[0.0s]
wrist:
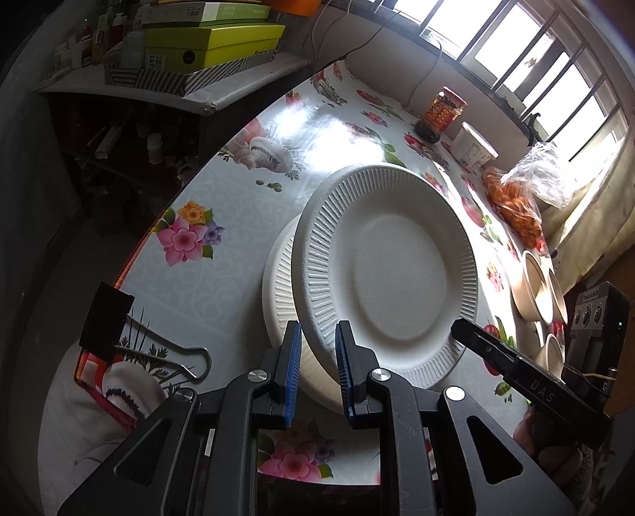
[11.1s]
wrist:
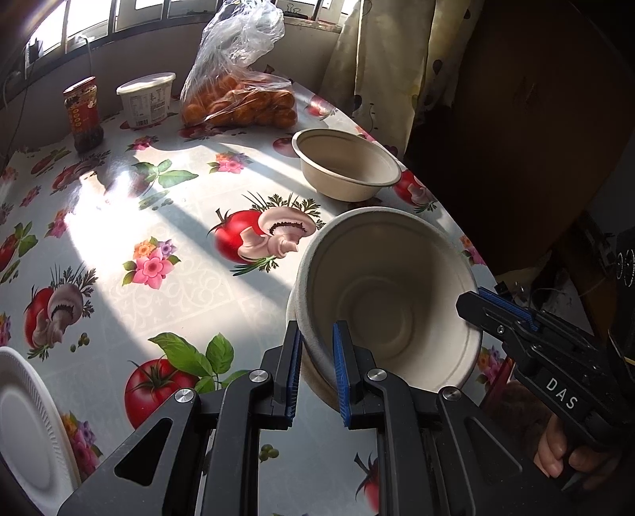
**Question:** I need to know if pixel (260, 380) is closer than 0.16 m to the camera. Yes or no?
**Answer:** Yes.

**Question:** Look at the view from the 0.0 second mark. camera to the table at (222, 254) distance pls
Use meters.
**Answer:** 0.170 m.

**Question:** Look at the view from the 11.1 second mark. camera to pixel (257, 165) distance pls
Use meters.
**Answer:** 0.288 m.

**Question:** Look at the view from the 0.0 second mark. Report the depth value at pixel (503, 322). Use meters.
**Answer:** 0.263 m.

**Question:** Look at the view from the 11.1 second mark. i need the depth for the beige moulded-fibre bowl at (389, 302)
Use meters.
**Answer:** 0.179 m.

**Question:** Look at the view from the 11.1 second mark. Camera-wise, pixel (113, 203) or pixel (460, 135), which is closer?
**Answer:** Pixel (113, 203).

